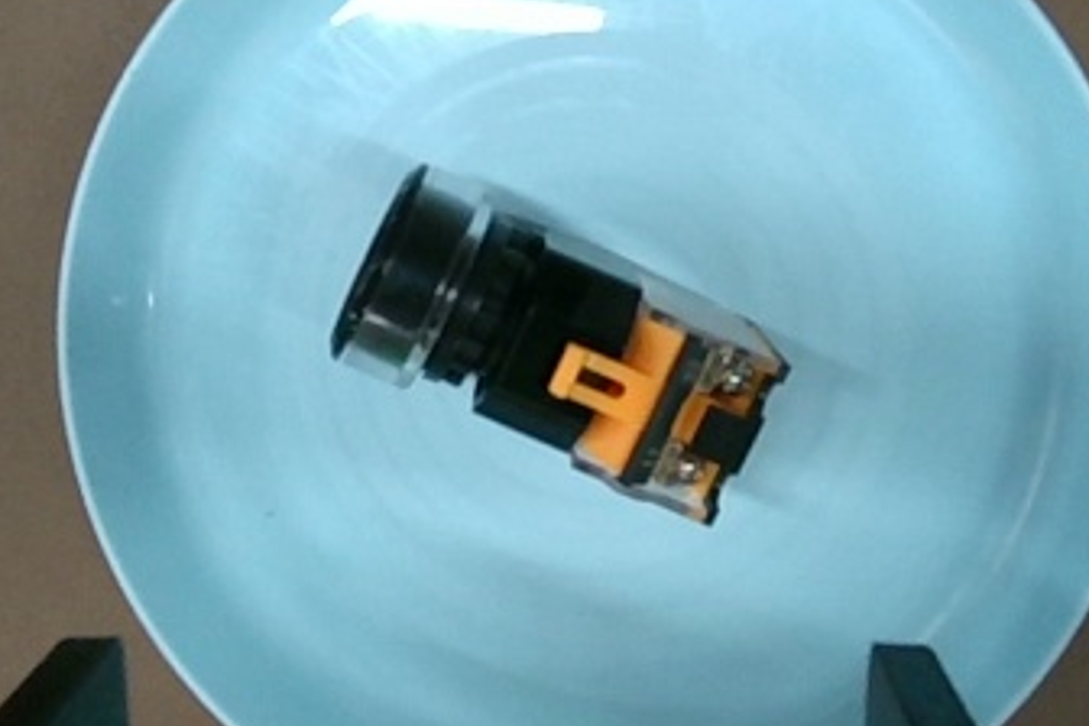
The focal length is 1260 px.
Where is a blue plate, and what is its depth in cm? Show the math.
Position in the image: (669, 21)
Edge pixels: (167, 651), (1043, 20)
Size in pixels = sqrt((1043 - 167)**2 + (651 - 20)**2) = 1080 px
True size ~ 18.4 cm
Depth = focal length * true size / size in pixels = 1260 * 18.4 / 1080 = 21.5 cm
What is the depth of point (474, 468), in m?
0.229
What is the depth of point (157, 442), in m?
0.230
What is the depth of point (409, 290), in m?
0.191
